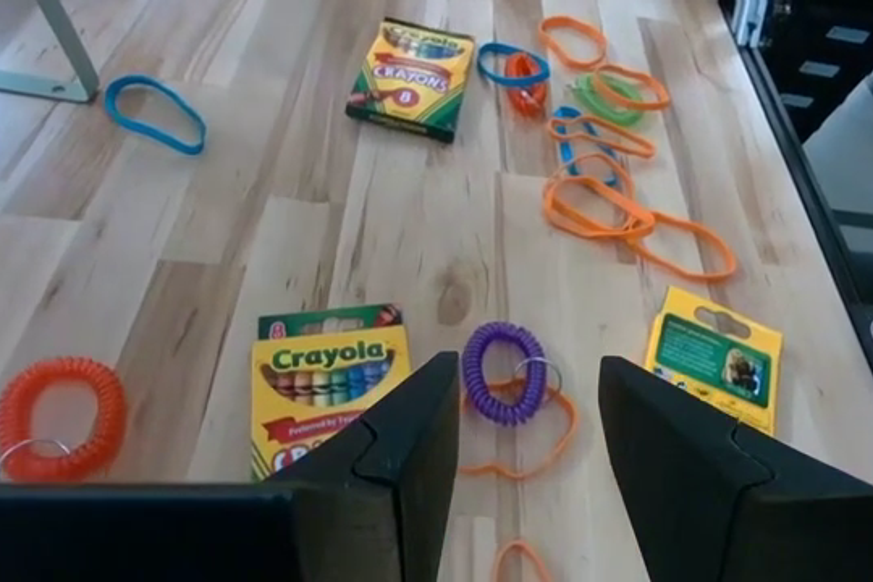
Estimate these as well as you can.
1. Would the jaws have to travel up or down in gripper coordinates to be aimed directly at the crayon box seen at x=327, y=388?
down
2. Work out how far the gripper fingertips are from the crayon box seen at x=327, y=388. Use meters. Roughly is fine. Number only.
0.15
